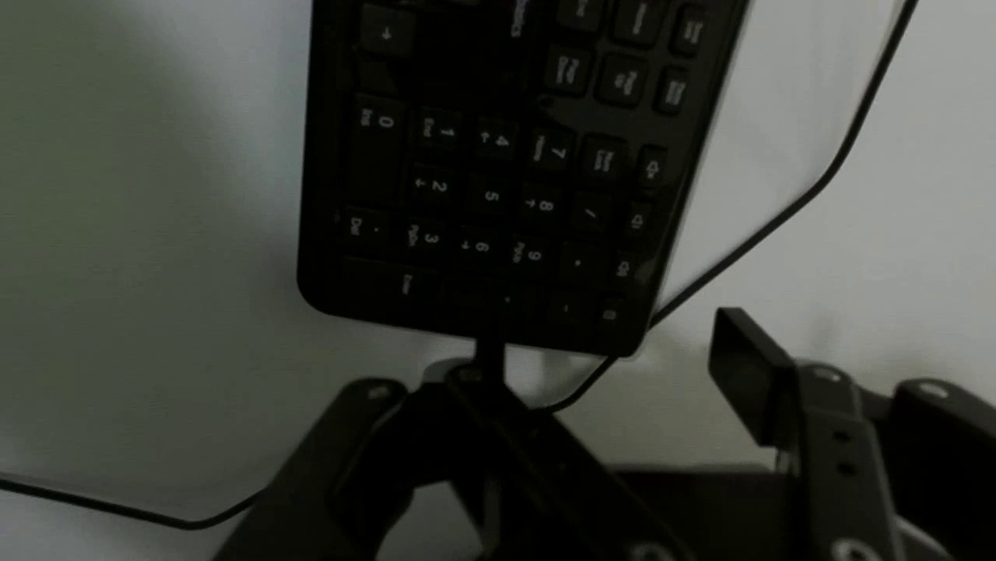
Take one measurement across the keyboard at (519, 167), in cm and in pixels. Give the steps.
Real span ≈ 13.6 cm
Edges: (305, 155), (692, 178)
Span in pixels = sqrt((692 - 305)^2 + (178 - 155)^2) = 388 px
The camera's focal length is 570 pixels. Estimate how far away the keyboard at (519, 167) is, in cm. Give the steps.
Depth = focal length * real span / span in pixels = 570 * 13.6 / 388 = 20.0 cm
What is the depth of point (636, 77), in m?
0.188
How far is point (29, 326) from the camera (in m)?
0.214
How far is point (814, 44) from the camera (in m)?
0.213
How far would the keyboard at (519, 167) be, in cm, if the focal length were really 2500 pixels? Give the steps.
Depth = focal length * real span / span in pixels = 2500 * 13.6 / 388 = 87.6 cm
